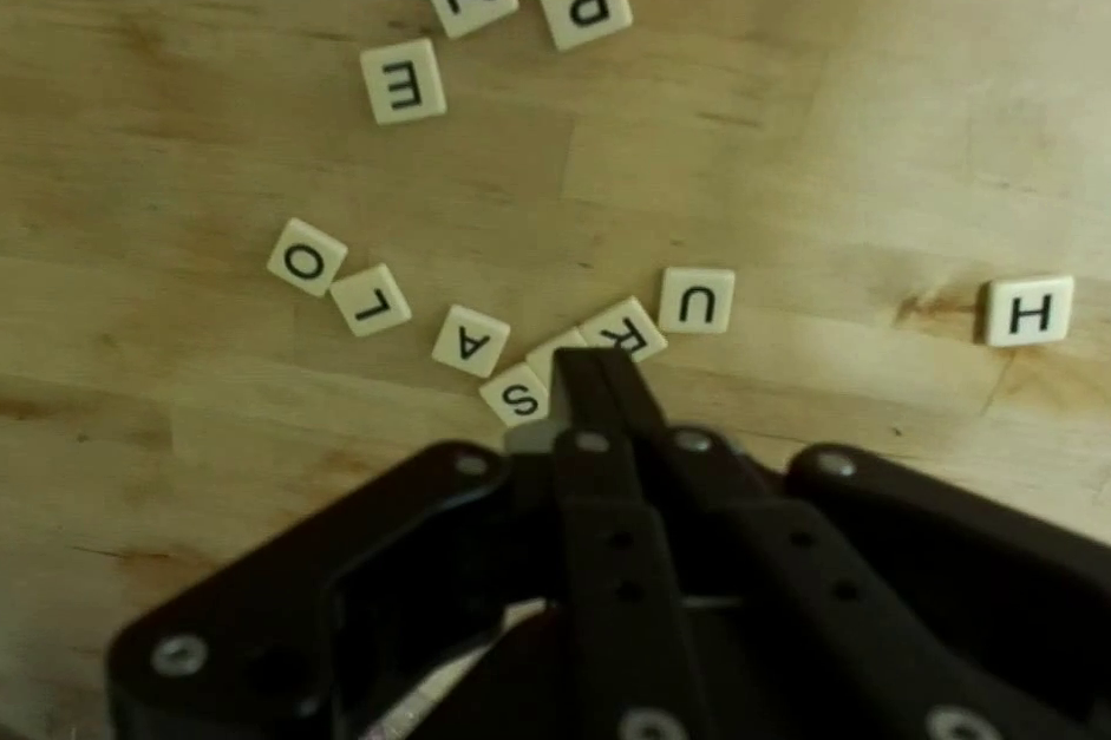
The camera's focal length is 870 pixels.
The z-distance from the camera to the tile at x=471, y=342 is 26 cm.
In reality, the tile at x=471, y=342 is 2 cm wide.
